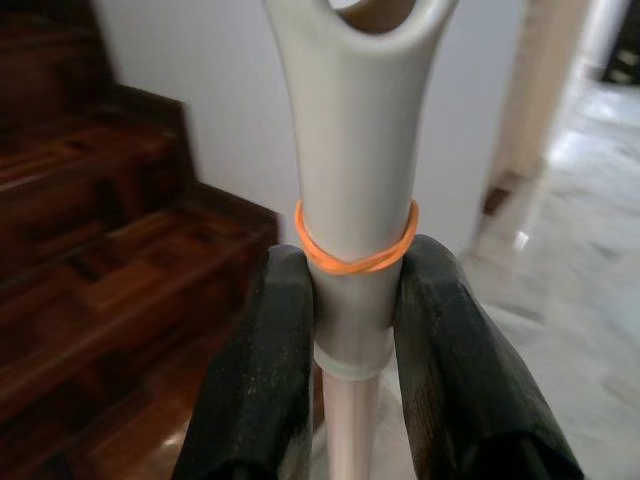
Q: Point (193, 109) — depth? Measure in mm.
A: Looks like 789 mm.
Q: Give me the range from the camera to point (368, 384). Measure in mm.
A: Close to 109 mm.
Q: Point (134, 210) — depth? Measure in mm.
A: Somewhere near 914 mm.
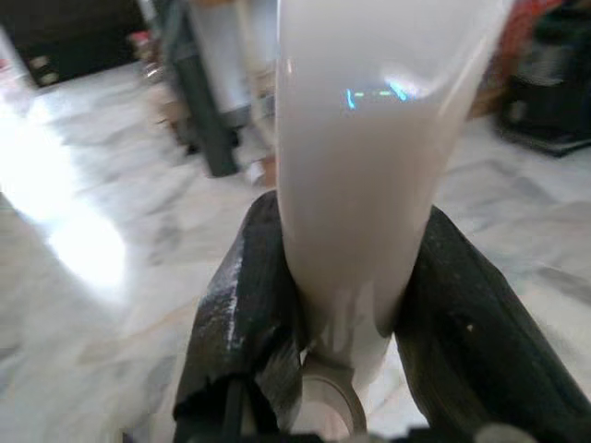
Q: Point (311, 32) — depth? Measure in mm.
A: Looks like 64 mm.
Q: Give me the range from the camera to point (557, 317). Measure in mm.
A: Close to 816 mm.
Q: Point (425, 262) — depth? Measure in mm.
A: Somewhere near 63 mm.
